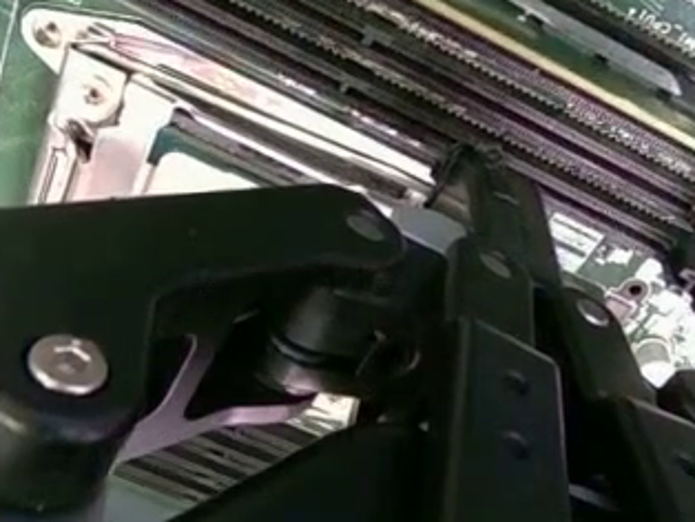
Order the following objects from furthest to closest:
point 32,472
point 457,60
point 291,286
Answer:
point 457,60, point 291,286, point 32,472

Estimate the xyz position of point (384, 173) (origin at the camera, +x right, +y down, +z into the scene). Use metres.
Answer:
(0.007, -0.017, 0.171)

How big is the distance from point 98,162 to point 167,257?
0.09 metres

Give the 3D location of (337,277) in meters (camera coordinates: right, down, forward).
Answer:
(-0.001, 0.002, 0.108)

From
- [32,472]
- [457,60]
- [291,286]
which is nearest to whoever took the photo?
[32,472]

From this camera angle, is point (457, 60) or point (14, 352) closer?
point (14, 352)

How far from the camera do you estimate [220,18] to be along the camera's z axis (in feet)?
0.52

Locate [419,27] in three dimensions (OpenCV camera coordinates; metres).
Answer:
(0.013, -0.041, 0.154)

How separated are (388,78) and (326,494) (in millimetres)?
101

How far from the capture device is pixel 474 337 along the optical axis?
3.80 inches

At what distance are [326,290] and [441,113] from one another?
0.07 meters

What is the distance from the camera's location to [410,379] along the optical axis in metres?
0.11

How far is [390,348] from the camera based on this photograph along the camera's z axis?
114 millimetres

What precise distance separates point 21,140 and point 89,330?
117 mm

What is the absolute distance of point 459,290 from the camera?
0.11 meters

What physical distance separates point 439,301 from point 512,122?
58mm

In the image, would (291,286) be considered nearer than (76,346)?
No

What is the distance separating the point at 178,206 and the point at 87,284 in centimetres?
2.0

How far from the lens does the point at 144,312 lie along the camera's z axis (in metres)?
0.09

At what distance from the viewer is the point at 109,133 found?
0.17 meters

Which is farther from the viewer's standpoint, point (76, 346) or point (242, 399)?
point (242, 399)

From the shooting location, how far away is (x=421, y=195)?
6.74 inches

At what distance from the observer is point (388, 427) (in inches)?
3.55
